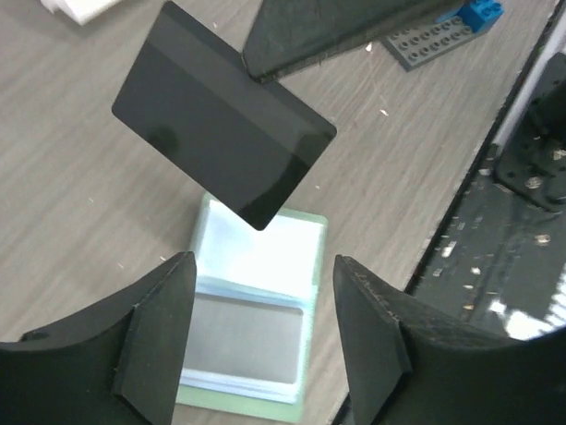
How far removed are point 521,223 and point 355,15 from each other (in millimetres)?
316

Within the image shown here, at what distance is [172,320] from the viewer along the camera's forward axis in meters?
0.12

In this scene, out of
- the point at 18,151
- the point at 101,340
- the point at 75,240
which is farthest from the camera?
the point at 18,151

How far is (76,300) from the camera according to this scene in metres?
0.29

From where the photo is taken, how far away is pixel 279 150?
15.4cm

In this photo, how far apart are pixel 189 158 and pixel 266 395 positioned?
0.19 m

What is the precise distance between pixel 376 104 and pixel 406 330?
13.90 inches

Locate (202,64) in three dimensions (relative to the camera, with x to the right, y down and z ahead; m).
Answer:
(-0.031, -0.058, 0.155)

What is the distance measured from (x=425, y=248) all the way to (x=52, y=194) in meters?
0.32

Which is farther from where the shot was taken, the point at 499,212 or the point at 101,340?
the point at 499,212

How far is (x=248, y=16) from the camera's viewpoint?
0.42m

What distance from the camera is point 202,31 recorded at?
152mm

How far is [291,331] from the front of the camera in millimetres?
293

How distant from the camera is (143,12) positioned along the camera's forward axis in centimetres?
40.3

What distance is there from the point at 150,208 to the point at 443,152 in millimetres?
277

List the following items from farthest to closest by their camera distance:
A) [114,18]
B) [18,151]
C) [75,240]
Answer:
[114,18] > [18,151] > [75,240]

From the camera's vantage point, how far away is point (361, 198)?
0.36m

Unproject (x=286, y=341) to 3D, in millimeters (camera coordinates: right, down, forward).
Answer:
(3, 94, 290)

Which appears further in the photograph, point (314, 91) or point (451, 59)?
point (451, 59)

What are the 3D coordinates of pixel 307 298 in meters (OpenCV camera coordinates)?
(0.019, 0.067, 0.308)

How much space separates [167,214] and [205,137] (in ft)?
0.59

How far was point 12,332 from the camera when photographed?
27.6 cm
